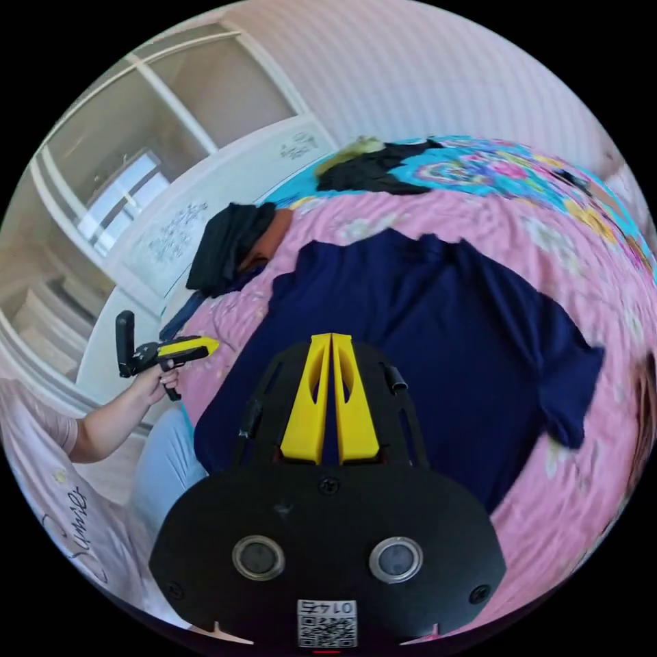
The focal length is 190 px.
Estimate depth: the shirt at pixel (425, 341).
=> In this image, the depth of the shirt at pixel (425, 341) is roughly 20.7 centimeters.
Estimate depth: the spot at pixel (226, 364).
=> In this image, the depth of the spot at pixel (226, 364) is roughly 37.6 centimeters.
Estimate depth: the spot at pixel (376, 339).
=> In this image, the depth of the spot at pixel (376, 339) is roughly 24.8 centimeters.
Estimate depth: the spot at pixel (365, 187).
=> In this image, the depth of the spot at pixel (365, 187) is roughly 55.7 centimeters.
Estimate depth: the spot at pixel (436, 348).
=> In this image, the depth of the spot at pixel (436, 348) is roughly 19.6 centimeters.
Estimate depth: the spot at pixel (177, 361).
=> In this image, the depth of the spot at pixel (177, 361) is roughly 27.0 centimeters.
